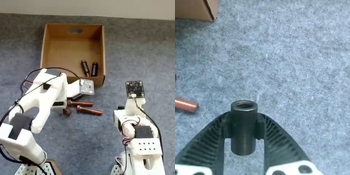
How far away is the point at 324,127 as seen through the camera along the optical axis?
15.9cm

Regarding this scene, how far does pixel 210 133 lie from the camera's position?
0.338 feet

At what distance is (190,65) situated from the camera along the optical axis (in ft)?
0.567

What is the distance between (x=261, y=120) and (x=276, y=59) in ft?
0.250

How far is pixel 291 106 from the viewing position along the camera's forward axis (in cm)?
16.3

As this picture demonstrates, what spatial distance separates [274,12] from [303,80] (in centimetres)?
8.1

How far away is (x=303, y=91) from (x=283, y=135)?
0.073 metres

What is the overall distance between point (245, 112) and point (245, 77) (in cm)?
6.2

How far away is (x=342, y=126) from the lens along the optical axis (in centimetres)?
16.0

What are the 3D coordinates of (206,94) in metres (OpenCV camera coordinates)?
(-0.057, 0.007, 0.167)

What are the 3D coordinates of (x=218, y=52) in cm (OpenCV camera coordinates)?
(-4.7, -3.6, 17.5)

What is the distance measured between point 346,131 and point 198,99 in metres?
0.148

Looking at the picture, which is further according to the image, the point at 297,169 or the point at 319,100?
the point at 319,100

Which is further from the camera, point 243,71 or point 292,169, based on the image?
point 243,71

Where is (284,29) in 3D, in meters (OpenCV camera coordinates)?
(0.024, -0.062, 0.177)

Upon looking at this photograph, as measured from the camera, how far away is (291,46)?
17.4cm

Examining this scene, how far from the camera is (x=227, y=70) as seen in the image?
0.171 metres

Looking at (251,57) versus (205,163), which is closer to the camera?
(205,163)

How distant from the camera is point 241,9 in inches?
7.08

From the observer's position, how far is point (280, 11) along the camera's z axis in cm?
17.9

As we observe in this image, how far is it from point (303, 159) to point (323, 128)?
3.38 inches
